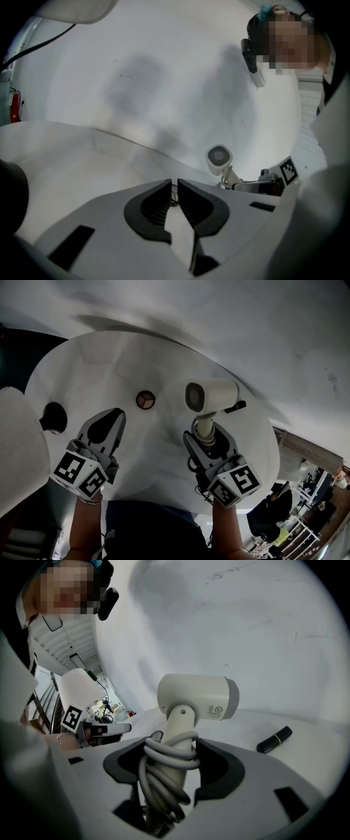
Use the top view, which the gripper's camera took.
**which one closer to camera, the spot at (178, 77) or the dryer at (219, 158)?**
The dryer at (219, 158)

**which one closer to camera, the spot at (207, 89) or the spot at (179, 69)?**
The spot at (179, 69)

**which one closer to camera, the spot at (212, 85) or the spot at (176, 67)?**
The spot at (176, 67)

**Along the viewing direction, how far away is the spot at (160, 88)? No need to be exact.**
Approximately 24 centimetres

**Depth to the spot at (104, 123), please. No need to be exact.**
Approximately 25 centimetres

